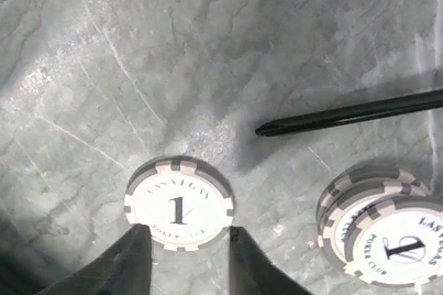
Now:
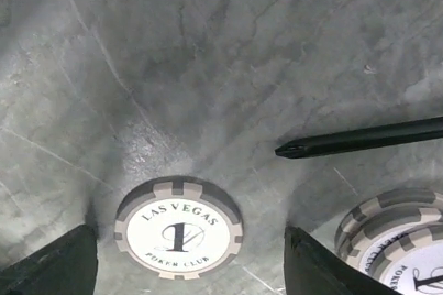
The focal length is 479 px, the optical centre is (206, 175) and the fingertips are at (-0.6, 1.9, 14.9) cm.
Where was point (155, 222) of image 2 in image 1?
[158, 196]
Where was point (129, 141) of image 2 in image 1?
[135, 124]
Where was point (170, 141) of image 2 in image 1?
[168, 123]
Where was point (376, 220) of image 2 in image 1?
[347, 194]
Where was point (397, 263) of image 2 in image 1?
[367, 232]
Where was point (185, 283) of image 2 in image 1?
[187, 256]
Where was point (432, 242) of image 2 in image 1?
[395, 211]
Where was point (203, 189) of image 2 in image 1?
[197, 167]
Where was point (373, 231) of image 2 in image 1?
[344, 203]
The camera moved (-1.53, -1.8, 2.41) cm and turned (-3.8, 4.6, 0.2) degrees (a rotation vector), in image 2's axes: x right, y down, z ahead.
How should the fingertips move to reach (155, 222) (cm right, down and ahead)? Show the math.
In image 1: (158, 196)
Lens distortion: small
With the camera's turn undone = (158, 196) rotated by (3.8, -4.6, -0.2) degrees = (119, 164)
Shift in y = 164 - 222 = -58 px
Pixels from centre = 164 - 175 = -11 px
Depth = (focal length * move down - pixels from centre * move ahead) / shift = (479 * (-1.8) - (-11) * 2.41) / (-58) = (-862.2 - (-26.51)) / (-58) = -835.69 / (-58) = 14.4 cm
Right of the camera = (x - centre x) * depth / focal length = (155 - 206) * 14.4 / 479 = -1.5 cm
Down from the camera = (y - centre y) * depth / focal length = (222 - 175) * 14.4 / 479 = 1.4 cm
Offset = (right, down, depth) - fingertips = (-1.5, 1.4, 14.4) - (-0.6, 1.9, 14.9) = (-0.9, -0.5, -0.5) cm
If I closed now, would that point be between the fingertips? yes
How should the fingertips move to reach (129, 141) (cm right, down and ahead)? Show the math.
In image 1: (135, 124)
Lens distortion: small
With the camera's turn undone = (135, 124) rotated by (3.8, -4.6, -0.2) degrees = (94, 91)
Shift in y = 91 - 141 = -50 px
Pixels from centre = 91 - 175 = -84 px
Depth = (focal length * move down - pixels from centre * move ahead) / shift = (479 * (-1.8) - (-84) * 2.41) / (-50) = (-862.2 - (-202.44)) / (-50) = -659.76 / (-50) = 13.2 cm
Right of the camera = (x - centre x) * depth / focal length = (129 - 206) * 13.2 / 479 = -2.1 cm
Down from the camera = (y - centre y) * depth / focal length = (141 - 175) * 13.2 / 479 = -0.9 cm
Offset = (right, down, depth) - fingertips = (-2.1, -0.9, 13.2) - (-0.6, 1.9, 14.9) = (-1.5, -2.8, -1.7) cm
If I closed now, would that point be between the fingertips? no
